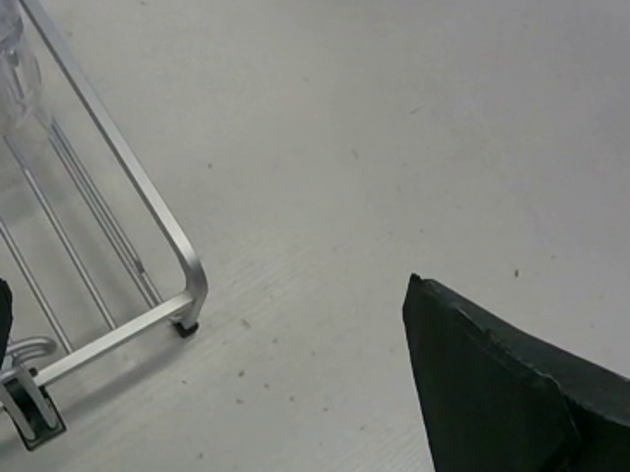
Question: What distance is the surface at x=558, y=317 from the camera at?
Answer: 45.7 cm.

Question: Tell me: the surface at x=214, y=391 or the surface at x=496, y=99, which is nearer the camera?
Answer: The surface at x=214, y=391.

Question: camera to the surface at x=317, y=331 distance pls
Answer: 40.8 cm.

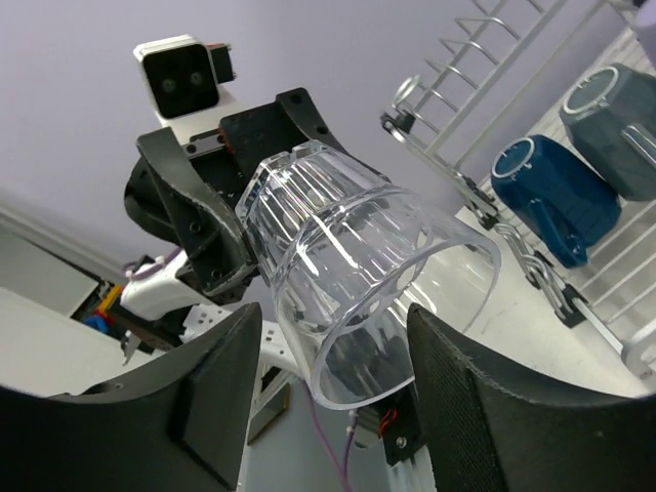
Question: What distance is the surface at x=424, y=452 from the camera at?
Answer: 49.2 cm.

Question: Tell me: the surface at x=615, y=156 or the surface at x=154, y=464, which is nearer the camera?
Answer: The surface at x=154, y=464.

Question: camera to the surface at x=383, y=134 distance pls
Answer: 70.3 cm.

